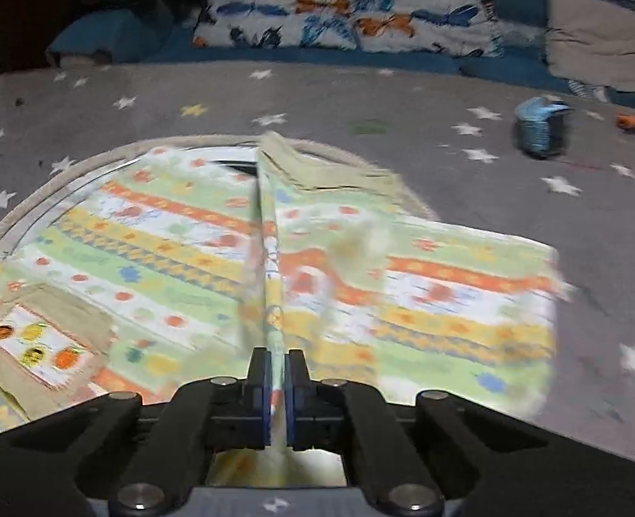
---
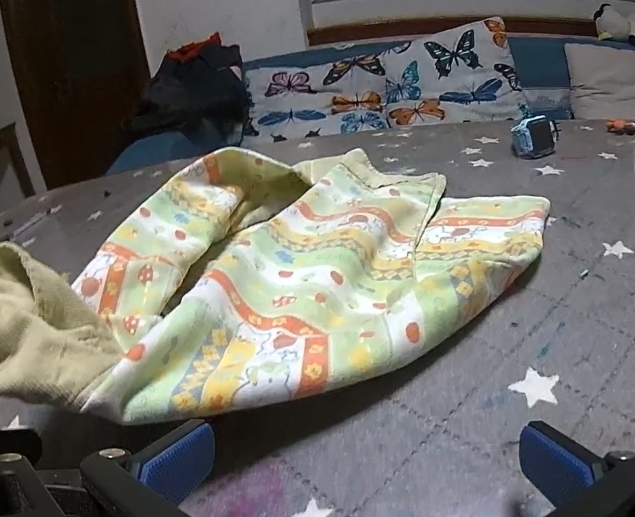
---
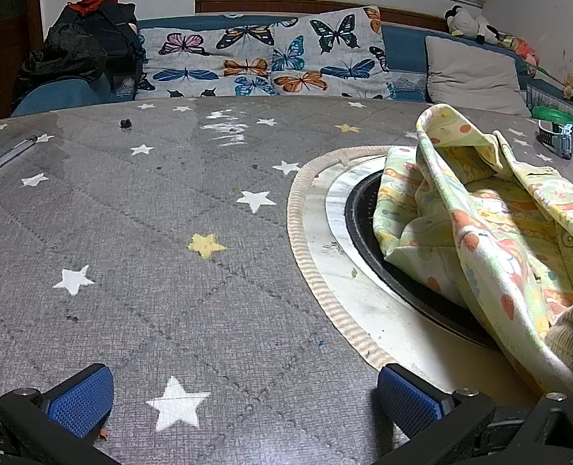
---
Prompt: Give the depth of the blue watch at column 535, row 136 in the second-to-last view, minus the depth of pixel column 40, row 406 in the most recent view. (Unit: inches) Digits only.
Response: 14.7

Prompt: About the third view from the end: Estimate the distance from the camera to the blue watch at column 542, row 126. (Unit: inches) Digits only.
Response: 13.5

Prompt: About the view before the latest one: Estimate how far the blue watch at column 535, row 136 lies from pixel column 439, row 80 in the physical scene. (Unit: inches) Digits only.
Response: 60.1

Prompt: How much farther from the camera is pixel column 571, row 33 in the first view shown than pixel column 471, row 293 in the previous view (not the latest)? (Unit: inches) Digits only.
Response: 52.3

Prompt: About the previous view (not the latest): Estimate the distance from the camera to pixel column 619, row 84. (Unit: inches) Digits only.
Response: 65.8

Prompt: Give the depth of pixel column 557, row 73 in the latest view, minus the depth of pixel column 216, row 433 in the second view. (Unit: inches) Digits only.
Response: 69.8

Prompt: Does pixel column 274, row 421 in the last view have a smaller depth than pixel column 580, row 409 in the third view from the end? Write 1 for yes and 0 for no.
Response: 1

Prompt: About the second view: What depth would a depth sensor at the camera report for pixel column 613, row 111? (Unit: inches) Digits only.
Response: 66.1

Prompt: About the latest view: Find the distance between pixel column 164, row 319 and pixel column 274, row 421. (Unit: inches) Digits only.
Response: 2.8

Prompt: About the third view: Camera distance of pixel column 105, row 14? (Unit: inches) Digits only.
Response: 58.6

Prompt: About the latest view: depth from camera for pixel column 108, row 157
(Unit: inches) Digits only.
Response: 13.2

